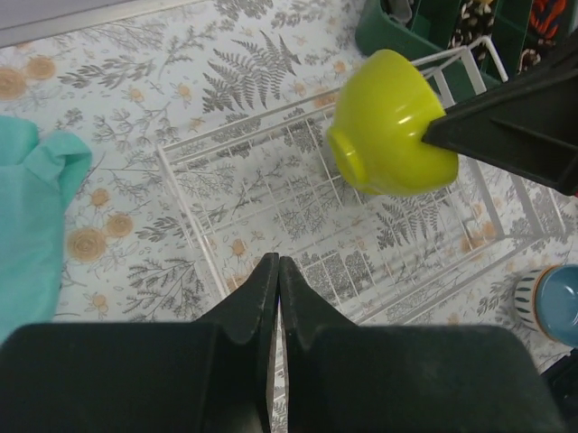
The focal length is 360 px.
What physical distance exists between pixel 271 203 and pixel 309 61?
21.1 centimetres

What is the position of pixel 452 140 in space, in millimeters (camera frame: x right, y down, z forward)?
(101, -47, 208)

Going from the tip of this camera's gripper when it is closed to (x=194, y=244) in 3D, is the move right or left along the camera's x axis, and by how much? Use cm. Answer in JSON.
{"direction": "left", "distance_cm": 10.5}

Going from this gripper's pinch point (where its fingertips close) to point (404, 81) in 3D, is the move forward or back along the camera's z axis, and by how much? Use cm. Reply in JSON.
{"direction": "forward", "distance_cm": 6.6}

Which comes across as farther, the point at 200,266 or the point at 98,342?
the point at 200,266

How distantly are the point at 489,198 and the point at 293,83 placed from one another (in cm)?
35.0

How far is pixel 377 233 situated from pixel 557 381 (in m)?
0.395

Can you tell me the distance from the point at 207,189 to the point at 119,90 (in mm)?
159

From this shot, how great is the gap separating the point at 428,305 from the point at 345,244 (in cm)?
15.5

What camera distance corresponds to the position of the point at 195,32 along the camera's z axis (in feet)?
1.501

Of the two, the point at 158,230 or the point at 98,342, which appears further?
the point at 158,230

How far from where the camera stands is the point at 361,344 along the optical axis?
33 mm

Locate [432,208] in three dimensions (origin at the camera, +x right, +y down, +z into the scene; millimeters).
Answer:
(225, -16, 528)

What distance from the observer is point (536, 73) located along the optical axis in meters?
0.198

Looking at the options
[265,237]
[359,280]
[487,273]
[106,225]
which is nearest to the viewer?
[106,225]

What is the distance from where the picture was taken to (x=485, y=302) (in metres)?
0.539

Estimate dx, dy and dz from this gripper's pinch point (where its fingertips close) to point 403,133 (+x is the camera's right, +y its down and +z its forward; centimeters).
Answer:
(7.6, -7.1, 6.7)

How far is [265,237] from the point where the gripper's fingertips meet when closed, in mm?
308

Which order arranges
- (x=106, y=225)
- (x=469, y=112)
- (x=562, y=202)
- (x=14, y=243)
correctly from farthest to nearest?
1. (x=562, y=202)
2. (x=106, y=225)
3. (x=14, y=243)
4. (x=469, y=112)

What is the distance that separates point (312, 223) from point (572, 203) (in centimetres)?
48.2

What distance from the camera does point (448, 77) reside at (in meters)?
0.503

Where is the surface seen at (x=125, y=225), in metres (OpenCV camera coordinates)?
(-0.183, 0.006, 0.413)

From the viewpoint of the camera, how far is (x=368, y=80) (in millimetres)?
230

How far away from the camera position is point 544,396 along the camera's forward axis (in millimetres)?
31

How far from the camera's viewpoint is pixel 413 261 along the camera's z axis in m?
0.511

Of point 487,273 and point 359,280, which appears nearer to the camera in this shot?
point 359,280

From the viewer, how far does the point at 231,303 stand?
91 millimetres
